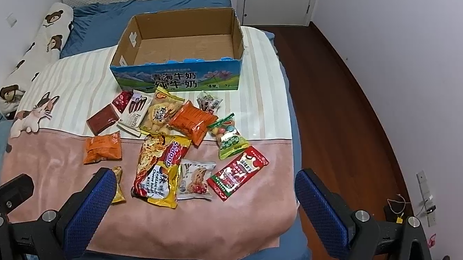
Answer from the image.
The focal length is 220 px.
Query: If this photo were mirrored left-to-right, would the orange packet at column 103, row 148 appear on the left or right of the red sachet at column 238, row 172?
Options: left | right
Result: right
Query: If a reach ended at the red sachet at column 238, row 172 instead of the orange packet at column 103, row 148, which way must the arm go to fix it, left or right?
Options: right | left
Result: left
